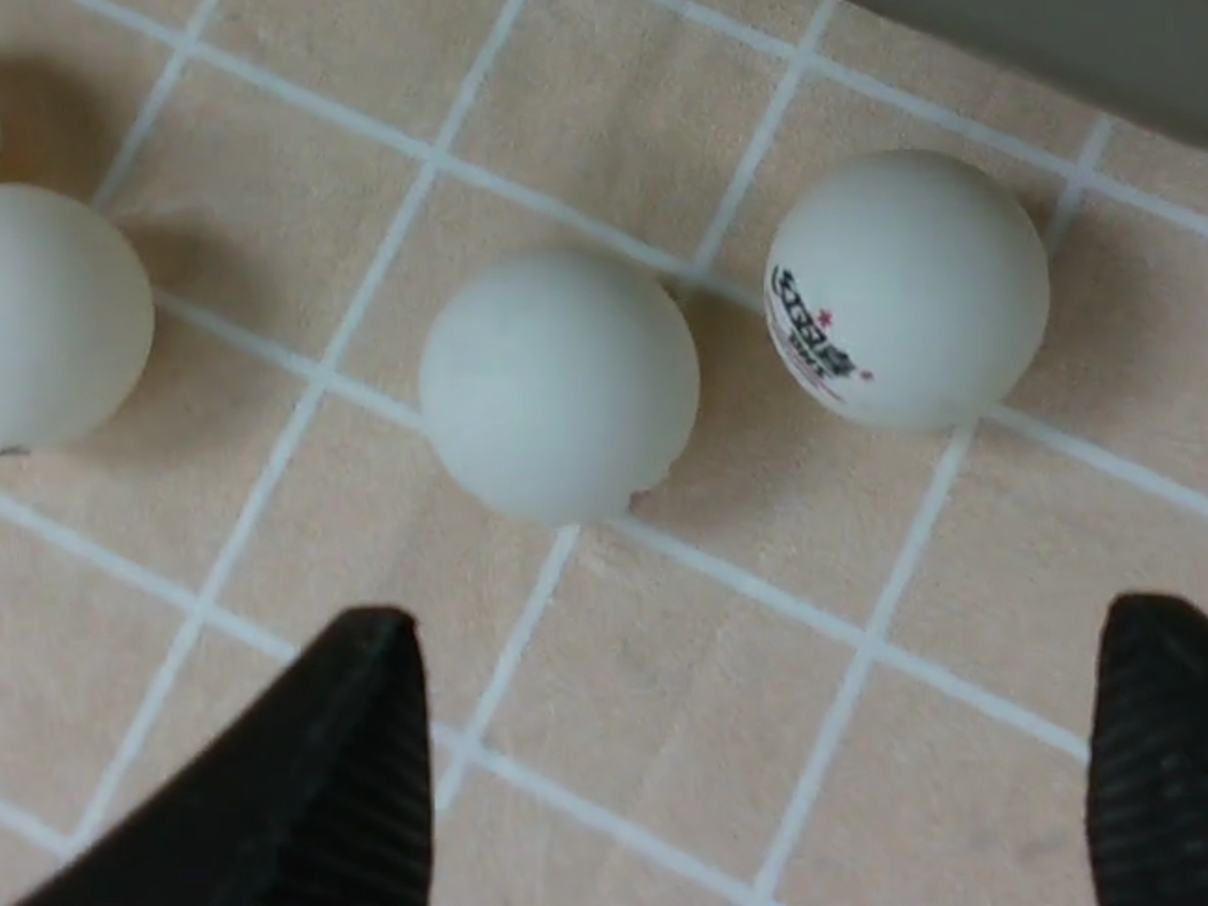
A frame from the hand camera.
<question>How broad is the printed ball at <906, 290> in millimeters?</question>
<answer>39mm.</answer>
